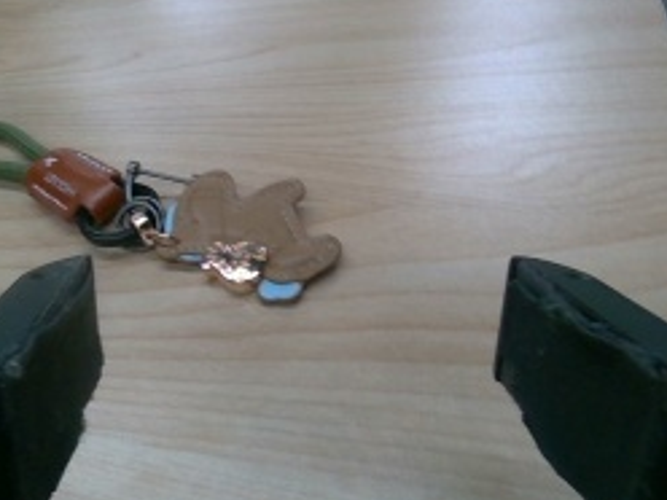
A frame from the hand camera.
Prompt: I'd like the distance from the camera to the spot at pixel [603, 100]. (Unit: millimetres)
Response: 208 mm

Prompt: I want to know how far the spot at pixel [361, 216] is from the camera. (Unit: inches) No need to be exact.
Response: 7 in

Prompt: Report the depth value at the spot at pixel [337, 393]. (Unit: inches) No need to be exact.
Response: 6 in

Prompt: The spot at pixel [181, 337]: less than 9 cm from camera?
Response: No

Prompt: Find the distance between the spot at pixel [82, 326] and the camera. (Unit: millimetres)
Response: 84 mm

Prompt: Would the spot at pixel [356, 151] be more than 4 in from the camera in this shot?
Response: Yes

